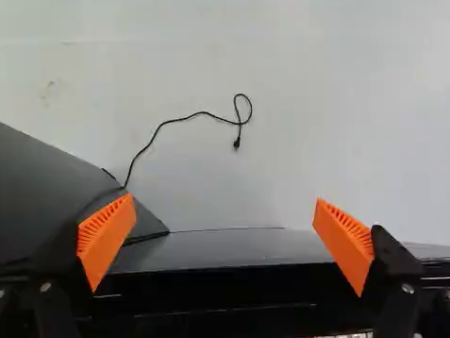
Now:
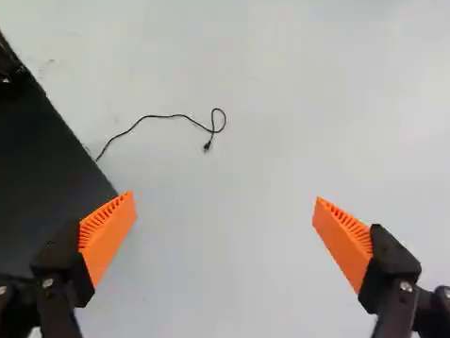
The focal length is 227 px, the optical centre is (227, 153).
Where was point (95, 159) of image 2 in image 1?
[123, 184]
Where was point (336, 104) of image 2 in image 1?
[382, 52]
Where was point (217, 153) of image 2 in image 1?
[247, 147]
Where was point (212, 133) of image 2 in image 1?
[239, 126]
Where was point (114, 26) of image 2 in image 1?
[103, 22]
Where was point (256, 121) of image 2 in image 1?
[287, 99]
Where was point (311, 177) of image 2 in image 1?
[364, 153]
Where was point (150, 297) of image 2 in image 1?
hidden
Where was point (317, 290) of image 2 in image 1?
hidden
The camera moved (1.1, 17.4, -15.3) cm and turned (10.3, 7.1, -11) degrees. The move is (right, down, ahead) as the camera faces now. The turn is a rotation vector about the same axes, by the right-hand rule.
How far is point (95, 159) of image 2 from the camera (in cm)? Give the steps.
Match in image 1: (123, 184)
Lens distortion: small
Without the rotation = (123, 184) rotated by (-10.3, -7.1, 11) degrees = (74, 205)
Disparity in y = 205 - 159 = 46 px
Pixels from centre = 205 - 153 = 52 px
Depth = (focal length · move down - pixels from centre · move ahead) / disparity = (227 · 17.4 - 52 · (-15.3)) / 46 = (3949.8 - (-795.6)) / 46 = 4745.4 / 46 = 103.2 cm
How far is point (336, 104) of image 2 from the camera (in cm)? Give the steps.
Match in image 1: (382, 52)
Lens distortion: small
Without the rotation = (382, 52) rotated by (-10.3, -7.1, 11) degrees = (348, 127)
Disparity in y = 127 - 104 = 23 px
Pixels from centre = 127 - 153 = -26 px
Depth = (focal length · move down - pixels from centre · move ahead) / disparity = (227 · 17.4 - (-26) · (-15.3)) / 23 = (3949.8 - 397.8) / 23 = 3552 / 23 = 154.4 cm
